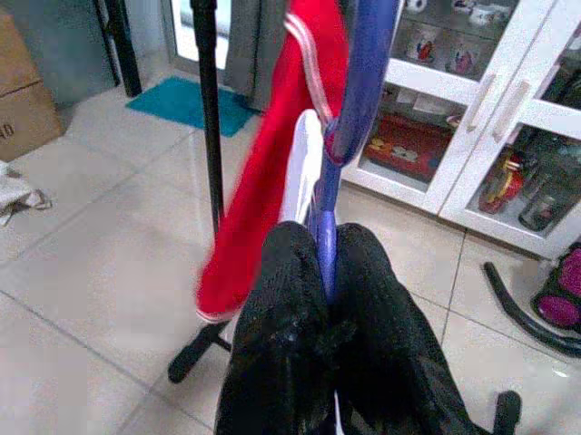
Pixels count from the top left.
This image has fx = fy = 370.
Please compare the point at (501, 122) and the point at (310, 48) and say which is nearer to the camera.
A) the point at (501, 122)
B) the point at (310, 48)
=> B
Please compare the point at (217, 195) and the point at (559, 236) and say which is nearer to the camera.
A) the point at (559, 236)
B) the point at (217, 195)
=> B
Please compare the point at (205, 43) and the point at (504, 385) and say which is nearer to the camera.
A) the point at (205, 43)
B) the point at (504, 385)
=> A
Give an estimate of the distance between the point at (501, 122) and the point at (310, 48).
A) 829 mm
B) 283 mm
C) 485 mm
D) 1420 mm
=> A
